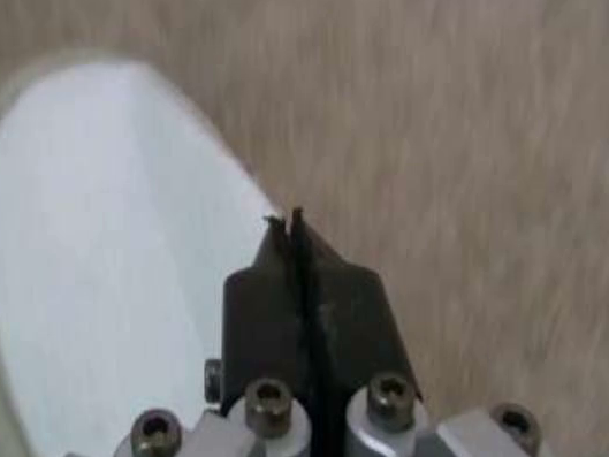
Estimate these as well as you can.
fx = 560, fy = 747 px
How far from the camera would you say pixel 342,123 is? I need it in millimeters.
Depth: 265 mm.
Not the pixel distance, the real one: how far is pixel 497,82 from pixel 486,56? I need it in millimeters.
The distance is about 12 mm.
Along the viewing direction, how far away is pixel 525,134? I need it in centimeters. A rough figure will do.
26 cm.
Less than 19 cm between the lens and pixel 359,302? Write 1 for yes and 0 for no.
1
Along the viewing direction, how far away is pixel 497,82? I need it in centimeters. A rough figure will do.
Around 27 cm.
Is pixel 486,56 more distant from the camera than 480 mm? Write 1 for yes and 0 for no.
0
